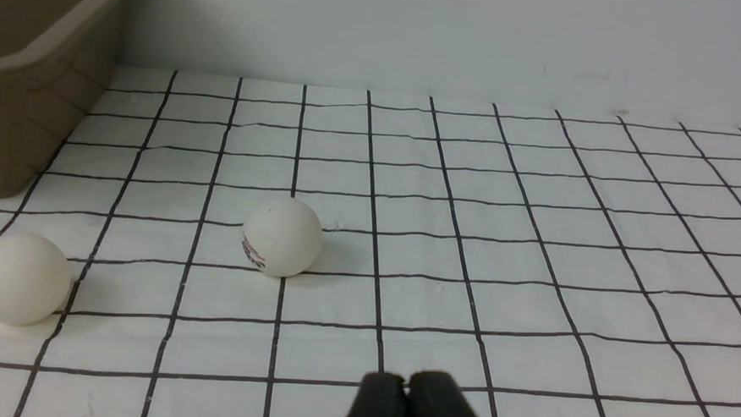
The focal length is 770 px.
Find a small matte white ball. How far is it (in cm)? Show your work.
Location: (284, 237)
Opposite edges: (255, 264), (310, 209)
Size in pixels = √((310 - 255)² + (264 - 209)²) = 78 px
Real size ≈ 3.8 cm
Distance from the camera = focal length · real size / size in pixels = 770 · 3.8 / 78 = 37.5 cm
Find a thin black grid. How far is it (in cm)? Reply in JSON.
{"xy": [484, 353], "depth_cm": 35.6}
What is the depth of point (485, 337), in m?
0.37
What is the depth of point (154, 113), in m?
0.52
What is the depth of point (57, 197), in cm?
42.7
